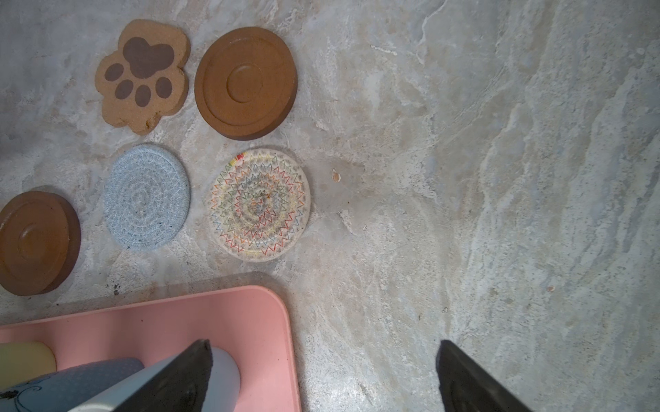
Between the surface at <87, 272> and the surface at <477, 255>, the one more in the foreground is the surface at <477, 255>.
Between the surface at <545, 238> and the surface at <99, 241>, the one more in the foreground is the surface at <545, 238>.
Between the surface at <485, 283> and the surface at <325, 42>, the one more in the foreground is the surface at <485, 283>.
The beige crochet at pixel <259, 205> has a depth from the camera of nine inches.
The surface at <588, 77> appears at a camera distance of eight inches.
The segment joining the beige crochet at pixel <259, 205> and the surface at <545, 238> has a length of ten inches.
